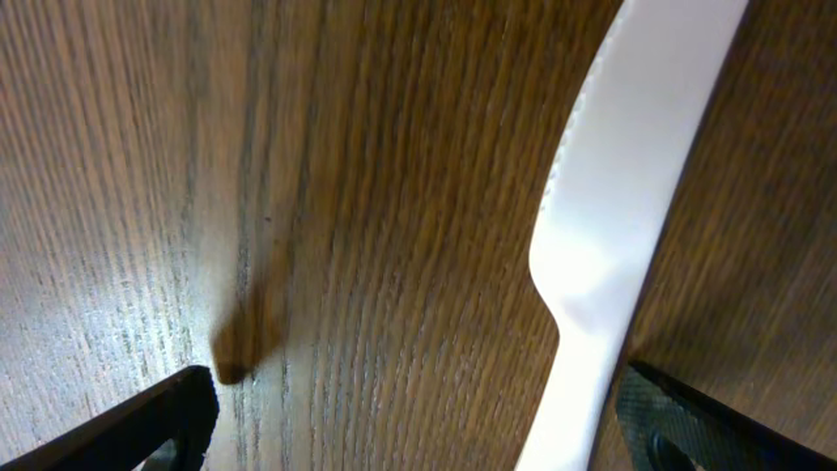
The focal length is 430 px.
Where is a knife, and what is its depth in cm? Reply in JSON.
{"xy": [646, 89], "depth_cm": 7.2}
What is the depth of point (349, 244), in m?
0.085
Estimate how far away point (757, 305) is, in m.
0.088
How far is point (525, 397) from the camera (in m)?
0.100
